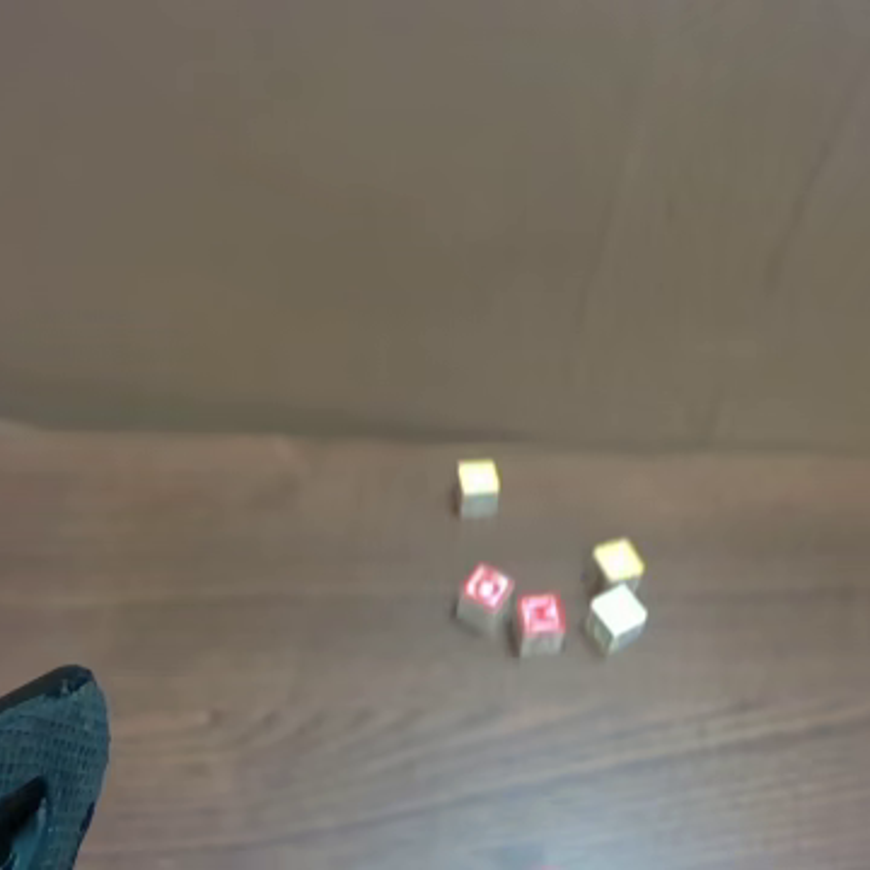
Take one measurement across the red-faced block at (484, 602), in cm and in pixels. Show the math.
Real size: about 4.6 cm
Edge pixels: (475, 630), (496, 568)
Apparent size = sqrt((496 - 475)^2 + (630 - 568)^2) = 65 px
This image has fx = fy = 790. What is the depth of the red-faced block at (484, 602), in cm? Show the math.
Depth = focal length * real size / apparent size = 790 * 4.6 / 65 = 55.9 cm
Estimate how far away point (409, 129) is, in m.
0.51
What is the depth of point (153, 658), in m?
0.52
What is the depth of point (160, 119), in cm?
49.8
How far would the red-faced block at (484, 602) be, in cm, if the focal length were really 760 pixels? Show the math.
Depth = focal length * real size / apparent size = 760 * 4.6 / 65 = 53.8 cm
